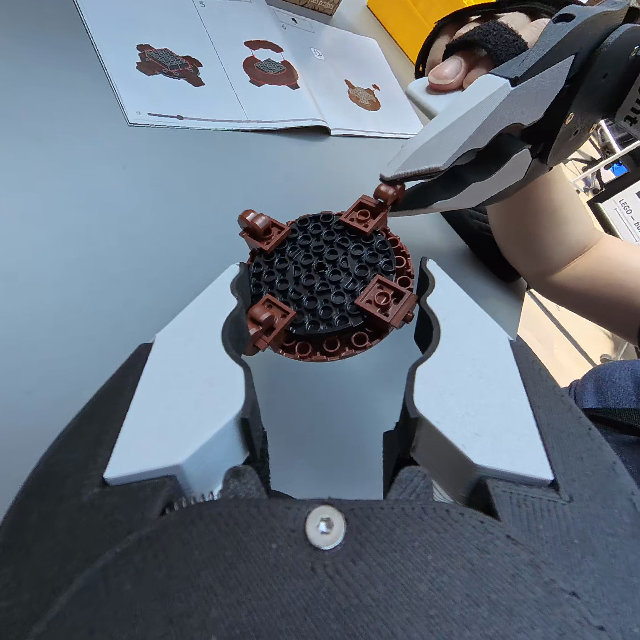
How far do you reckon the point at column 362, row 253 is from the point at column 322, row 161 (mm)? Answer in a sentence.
distance from the point at column 362, row 253 to the point at column 322, row 161 is roughly 222 mm
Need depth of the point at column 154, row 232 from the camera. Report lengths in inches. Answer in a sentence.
The point at column 154, row 232 lies at roughly 9 in from the camera.
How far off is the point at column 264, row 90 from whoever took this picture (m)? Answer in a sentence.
From the lens, the point at column 264, row 90 is about 0.30 m away.
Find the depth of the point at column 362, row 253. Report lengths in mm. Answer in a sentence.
The camera is separated from the point at column 362, row 253 by 141 mm.
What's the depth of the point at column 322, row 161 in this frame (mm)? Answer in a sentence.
The distance from the camera to the point at column 322, row 161 is 320 mm.
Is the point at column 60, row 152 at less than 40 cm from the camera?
yes
